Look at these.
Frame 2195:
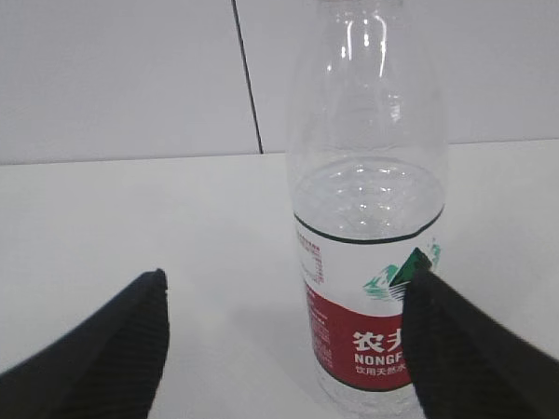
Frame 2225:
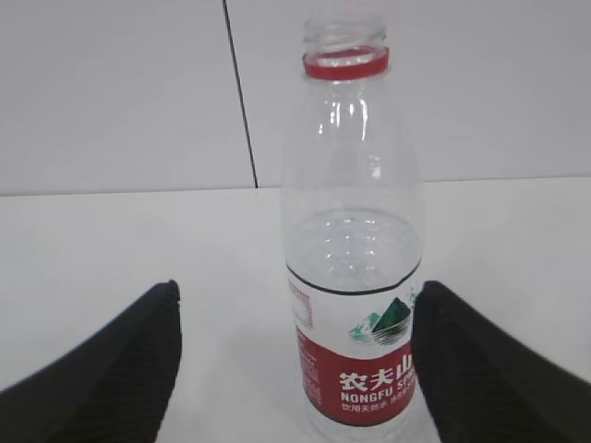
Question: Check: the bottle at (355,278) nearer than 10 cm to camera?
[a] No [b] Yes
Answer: a

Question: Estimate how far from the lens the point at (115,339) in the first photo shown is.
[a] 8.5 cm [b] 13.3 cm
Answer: a

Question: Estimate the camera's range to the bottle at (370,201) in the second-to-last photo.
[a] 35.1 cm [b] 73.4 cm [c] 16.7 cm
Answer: c

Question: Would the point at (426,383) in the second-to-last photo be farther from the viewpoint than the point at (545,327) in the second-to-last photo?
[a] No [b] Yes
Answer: a

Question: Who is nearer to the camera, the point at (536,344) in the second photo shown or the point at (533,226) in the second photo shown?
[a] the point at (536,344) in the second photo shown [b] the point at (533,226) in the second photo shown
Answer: a

